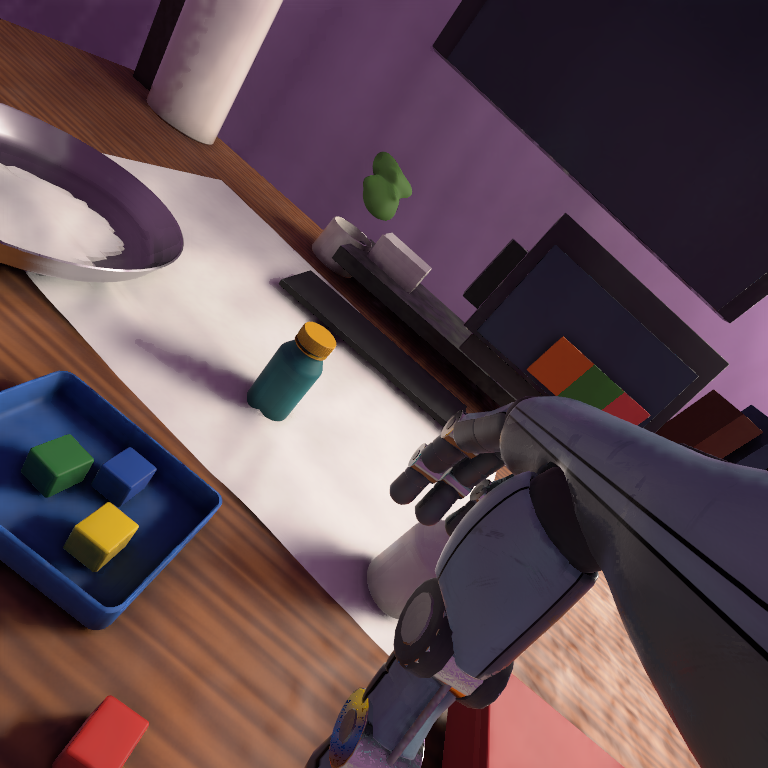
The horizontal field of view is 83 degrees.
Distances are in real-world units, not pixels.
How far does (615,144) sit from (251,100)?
4.171ft

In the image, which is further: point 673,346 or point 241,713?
point 673,346

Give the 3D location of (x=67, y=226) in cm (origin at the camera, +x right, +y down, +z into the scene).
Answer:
(-36.5, -18.1, 50.0)

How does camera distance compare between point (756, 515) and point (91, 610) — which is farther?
point (91, 610)

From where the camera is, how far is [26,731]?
0.23m

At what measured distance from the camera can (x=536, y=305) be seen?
2.682 ft

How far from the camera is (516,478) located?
0.11m

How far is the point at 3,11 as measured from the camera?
1639 mm

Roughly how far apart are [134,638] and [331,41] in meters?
1.71

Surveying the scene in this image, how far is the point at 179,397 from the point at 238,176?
0.81m

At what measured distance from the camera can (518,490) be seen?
0.340 ft

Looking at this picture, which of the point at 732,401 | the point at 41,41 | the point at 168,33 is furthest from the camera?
the point at 732,401

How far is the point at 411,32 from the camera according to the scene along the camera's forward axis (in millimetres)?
1353

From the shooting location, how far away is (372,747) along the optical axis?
0.353 feet

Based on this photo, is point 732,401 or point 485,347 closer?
point 485,347

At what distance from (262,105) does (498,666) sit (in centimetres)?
183.6

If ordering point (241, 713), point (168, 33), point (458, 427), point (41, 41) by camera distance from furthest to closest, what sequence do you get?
1. point (168, 33)
2. point (41, 41)
3. point (241, 713)
4. point (458, 427)

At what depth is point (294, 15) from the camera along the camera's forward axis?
141.3cm

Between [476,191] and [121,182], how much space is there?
1.17m

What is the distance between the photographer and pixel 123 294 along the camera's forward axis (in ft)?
1.62

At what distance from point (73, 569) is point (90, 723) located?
0.321 ft

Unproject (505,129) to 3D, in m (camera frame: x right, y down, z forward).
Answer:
(0.388, -0.812, 1.385)

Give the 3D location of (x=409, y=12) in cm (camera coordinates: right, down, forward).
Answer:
(7.9, -114.4, 133.6)
